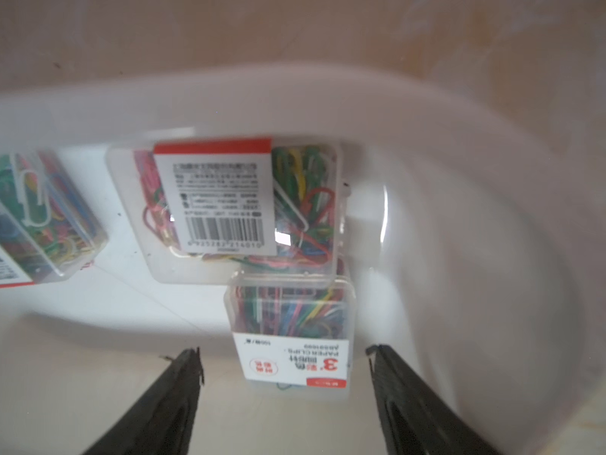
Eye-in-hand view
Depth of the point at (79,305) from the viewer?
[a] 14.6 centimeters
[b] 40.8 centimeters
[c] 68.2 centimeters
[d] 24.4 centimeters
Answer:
a
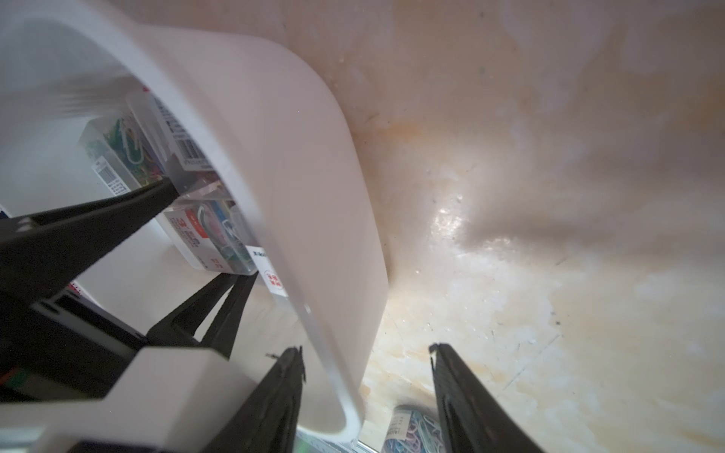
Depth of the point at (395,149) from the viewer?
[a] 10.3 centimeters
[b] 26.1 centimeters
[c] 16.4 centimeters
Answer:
a
